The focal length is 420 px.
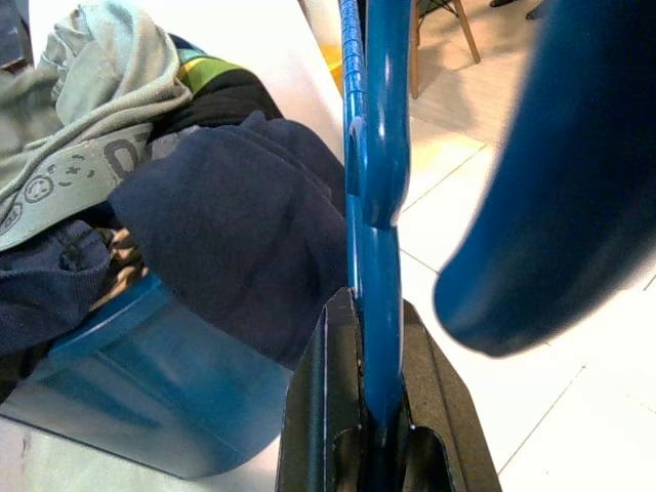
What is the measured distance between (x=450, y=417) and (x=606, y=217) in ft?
0.155

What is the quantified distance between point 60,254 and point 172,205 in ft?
0.175

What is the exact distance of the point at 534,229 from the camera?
0.265 ft

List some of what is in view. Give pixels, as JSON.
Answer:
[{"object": "hanger", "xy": [374, 154]}]

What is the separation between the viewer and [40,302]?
0.177 meters

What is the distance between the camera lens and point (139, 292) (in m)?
0.195

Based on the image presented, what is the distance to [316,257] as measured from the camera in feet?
0.729

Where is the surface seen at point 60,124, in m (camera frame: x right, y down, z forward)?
(-0.194, -0.088, 0.296)

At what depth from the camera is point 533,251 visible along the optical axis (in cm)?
8.4

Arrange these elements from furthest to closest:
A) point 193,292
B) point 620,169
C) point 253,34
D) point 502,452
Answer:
point 502,452, point 253,34, point 193,292, point 620,169

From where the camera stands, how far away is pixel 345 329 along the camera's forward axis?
0.269 ft

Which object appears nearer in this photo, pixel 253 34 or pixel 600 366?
pixel 253 34

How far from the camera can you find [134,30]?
0.907ft

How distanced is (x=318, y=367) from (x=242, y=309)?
0.151 meters

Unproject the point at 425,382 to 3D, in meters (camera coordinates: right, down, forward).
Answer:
(0.017, 0.024, 0.070)

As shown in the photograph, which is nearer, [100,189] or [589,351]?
[100,189]

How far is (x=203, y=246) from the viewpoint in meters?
0.202

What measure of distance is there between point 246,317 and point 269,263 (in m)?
0.033
